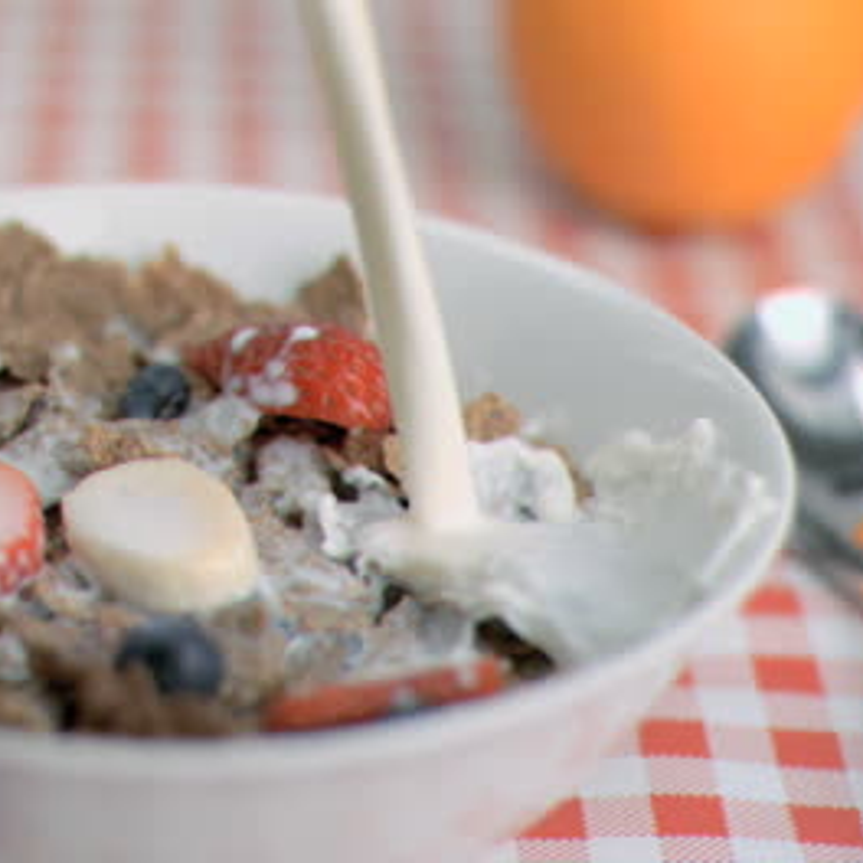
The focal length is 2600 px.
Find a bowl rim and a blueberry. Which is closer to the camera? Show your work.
Bowl rim: pixel (194, 753), depth: about 30.9 cm
Blueberry: pixel (174, 655), depth: about 34.3 cm
Depths: 30.9 < 34.3
Answer: bowl rim
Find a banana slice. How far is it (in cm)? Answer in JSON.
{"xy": [161, 534], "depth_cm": 37.1}
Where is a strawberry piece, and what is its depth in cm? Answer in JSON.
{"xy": [380, 697], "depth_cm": 34.5}
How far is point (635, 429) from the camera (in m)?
0.41
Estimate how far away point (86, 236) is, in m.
0.45
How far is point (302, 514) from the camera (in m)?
0.40
